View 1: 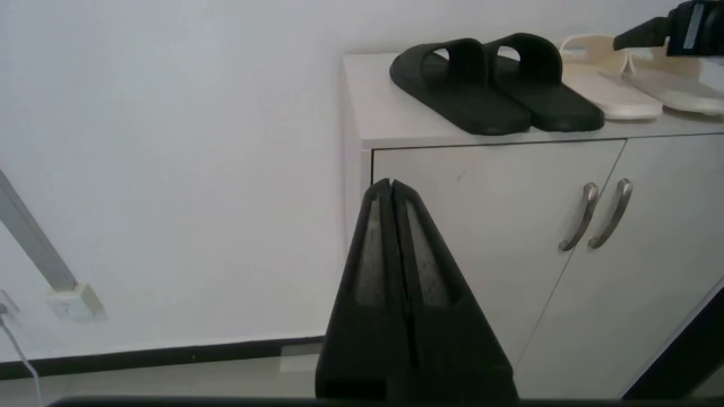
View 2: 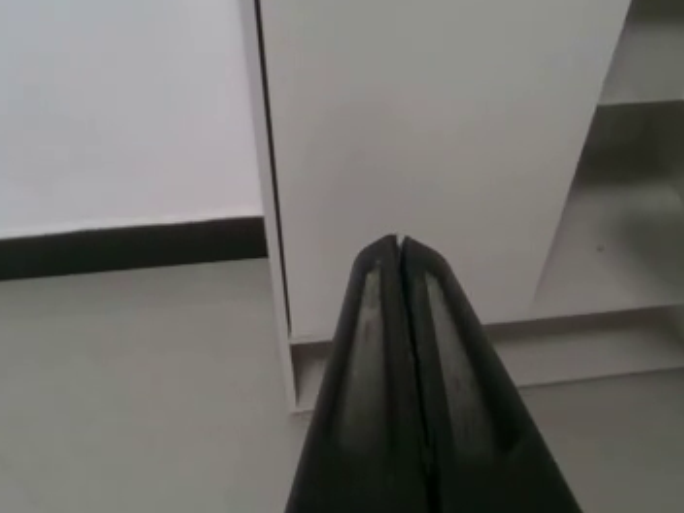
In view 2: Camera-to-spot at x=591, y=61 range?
19.6 inches

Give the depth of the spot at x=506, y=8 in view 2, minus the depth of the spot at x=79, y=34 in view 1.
-4.0 inches

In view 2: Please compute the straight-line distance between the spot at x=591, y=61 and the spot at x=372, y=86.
6.9 inches

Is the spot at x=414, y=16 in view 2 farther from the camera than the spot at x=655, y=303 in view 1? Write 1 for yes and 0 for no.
0

